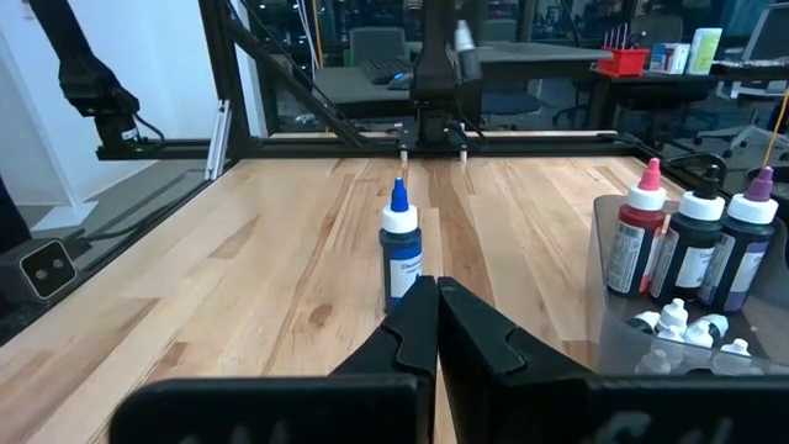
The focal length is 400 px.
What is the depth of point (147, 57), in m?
3.053
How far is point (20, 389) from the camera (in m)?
0.282
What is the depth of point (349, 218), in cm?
52.0
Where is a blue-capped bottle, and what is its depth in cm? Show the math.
Location: (398, 234)
Opposite edges: (382, 246), (421, 243)
Apparent span = √((421 − 382)² + (246 − 243)²) = 39 px
Actual span ≈ 3.1 cm
Distance = focal length × actual span / apparent span = 400 × 3.1 / 39 = 31.8 cm
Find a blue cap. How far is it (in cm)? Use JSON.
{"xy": [398, 205], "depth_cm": 30.6}
